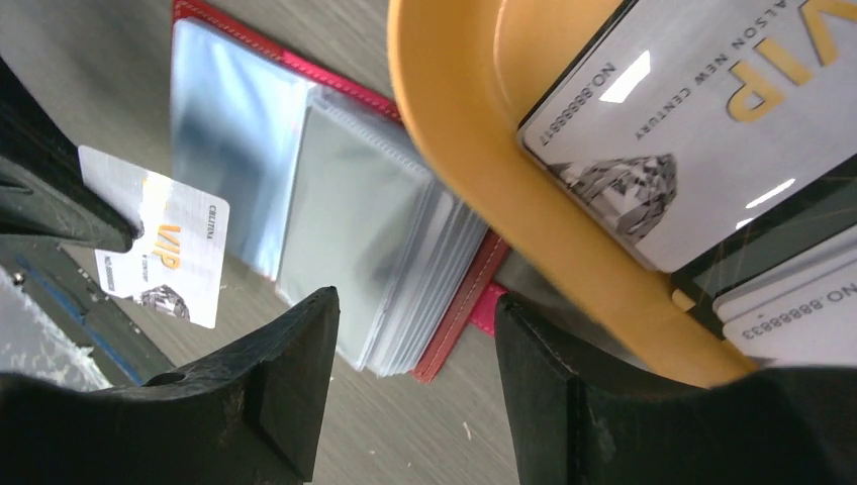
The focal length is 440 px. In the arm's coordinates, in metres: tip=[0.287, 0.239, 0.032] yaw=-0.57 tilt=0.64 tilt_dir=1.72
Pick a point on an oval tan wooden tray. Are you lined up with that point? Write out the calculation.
Oval tan wooden tray: pixel (475, 152)
Going straight down, the gripper lands at: (419, 295)
Offset right in the image ≈ 0.023 m
Offset up in the image ≈ 0.055 m
Image right, in the arm's axes = (cos(yaw), sin(yaw)) = (cos(-0.57), sin(-0.57)) = (0.842, -0.540)
Image up, in the arm's axes = (-sin(yaw), cos(yaw)) = (0.540, 0.842)
Move = offset right × image right + offset up × image up = 0.023 × (0.842, -0.540) + 0.055 × (0.540, 0.842) = (0.049, 0.034) m
Goal = tip + move = (0.287, 0.239) + (0.049, 0.034) = (0.336, 0.273) m
Distance to move = √(0.049² + 0.034²) = 0.060 m
Lined up (within 0.02 m)? 0.060 ≥ 0.02, so no
